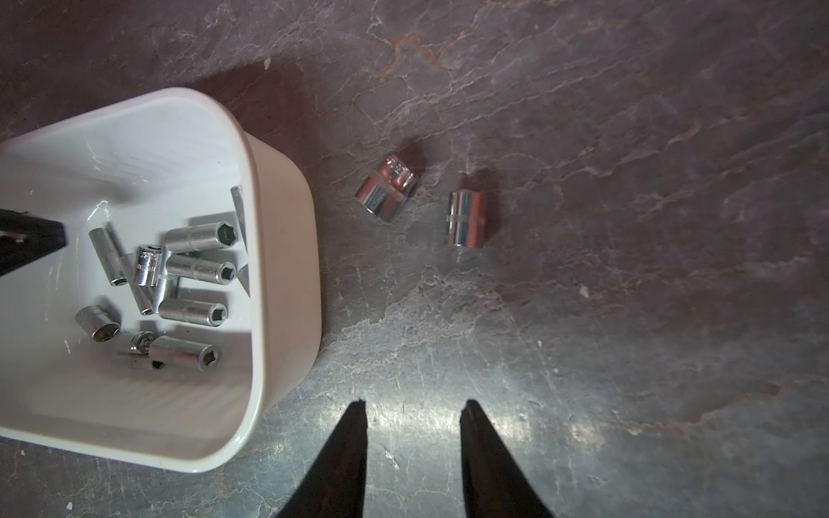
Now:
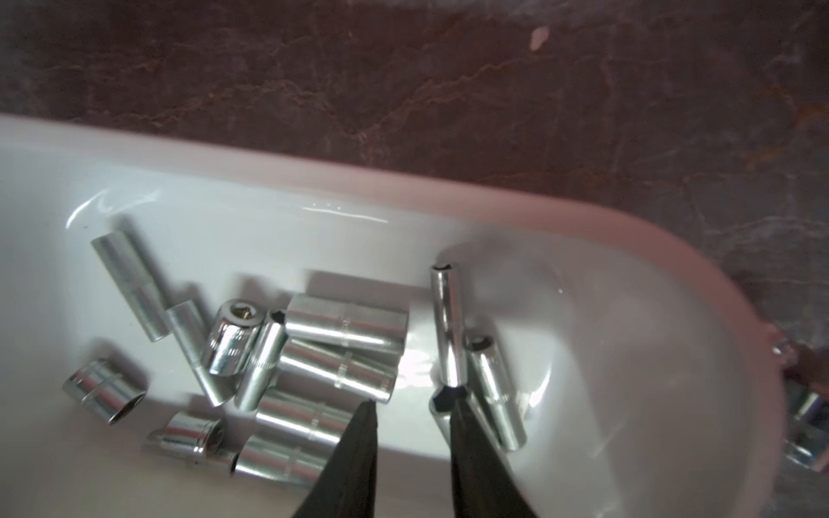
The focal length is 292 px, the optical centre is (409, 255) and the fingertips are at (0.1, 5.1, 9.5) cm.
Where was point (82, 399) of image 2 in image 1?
[82, 324]
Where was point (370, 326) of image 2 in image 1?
[199, 232]
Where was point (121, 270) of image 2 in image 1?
[98, 246]
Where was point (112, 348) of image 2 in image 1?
[105, 300]
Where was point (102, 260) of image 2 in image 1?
[93, 244]
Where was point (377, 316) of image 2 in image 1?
[207, 228]
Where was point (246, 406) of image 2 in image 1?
[157, 309]
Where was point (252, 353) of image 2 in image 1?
[158, 271]
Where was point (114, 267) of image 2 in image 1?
[96, 245]
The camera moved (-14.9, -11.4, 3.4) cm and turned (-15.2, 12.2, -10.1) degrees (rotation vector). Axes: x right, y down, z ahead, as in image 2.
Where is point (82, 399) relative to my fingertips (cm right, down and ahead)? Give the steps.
Same point in image 1: (82, 324)
Lens distortion: small
Without the rotation = (82, 324) rotated by (15.2, -12.2, 10.1) degrees = (-107, 171)
Disparity in y = 171 - 399 = -228 px
Pixels from centre = 171 - 255 = -84 px
Depth = (focal length * move down - pixels from centre * move ahead) / disparity = (292 * (-11.4) - (-84) * 3.4) / (-228) = (-3328.8 - (-285.6)) / (-228) = -3043.2 / (-228) = 13.3 cm
Right of the camera ≈ -15.0 cm
Down from the camera ≈ 6.2 cm
Offset = (right, down, depth) - fingertips = (-15.0, 6.2, 13.3) - (0.1, 5.1, 9.5) = (-15.1, 1.1, 3.8) cm
Would closing now pinch that exact spot? no
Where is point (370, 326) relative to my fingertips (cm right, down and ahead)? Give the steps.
Same point in image 1: (199, 232)
Lens distortion: small
Without the rotation = (199, 232) rotated by (15.2, -12.2, 10.1) degrees = (77, 79)
Disparity in x = 77 - 370 = -293 px
Pixels from centre = 77 - 409 = -332 px
Depth = (focal length * move right - pixels from centre * move ahead) / disparity = (292 * (-14.9) - (-332) * 3.4) / (-293) = (-4350.8 - (-1128.8)) / (-293) = -3222 / (-293) = 11.0 cm
Right of the camera ≈ -1.4 cm
Down from the camera ≈ 2.5 cm
Offset = (right, down, depth) - fingertips = (-1.4, 2.5, 11.0) - (0.1, 5.1, 9.5) = (-1.5, -2.6, 1.5) cm
Would closing now pinch that exact spot? no
